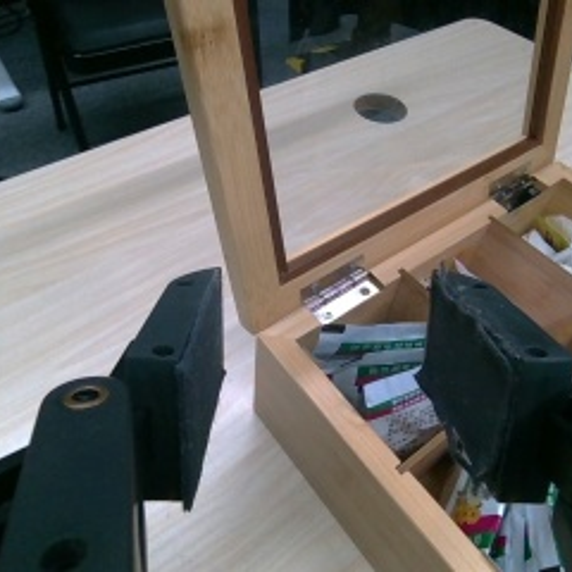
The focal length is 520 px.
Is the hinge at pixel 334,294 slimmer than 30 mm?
yep
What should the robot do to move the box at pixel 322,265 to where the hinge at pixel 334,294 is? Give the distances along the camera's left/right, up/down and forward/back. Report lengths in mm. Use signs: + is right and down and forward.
6, 13, 6
